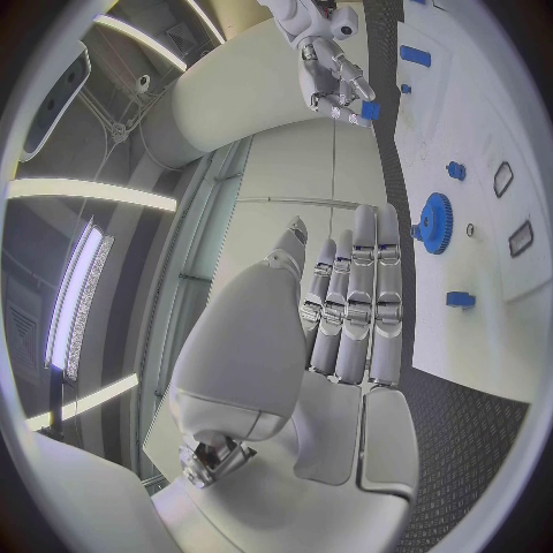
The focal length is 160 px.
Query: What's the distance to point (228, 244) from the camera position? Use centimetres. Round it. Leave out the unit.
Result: 119
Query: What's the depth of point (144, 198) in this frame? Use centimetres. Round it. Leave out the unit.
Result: 98
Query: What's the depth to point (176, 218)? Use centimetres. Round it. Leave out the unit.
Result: 142
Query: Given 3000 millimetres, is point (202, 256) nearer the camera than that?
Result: Yes
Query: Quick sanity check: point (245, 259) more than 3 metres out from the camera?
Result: No
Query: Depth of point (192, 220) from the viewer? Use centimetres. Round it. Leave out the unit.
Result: 170
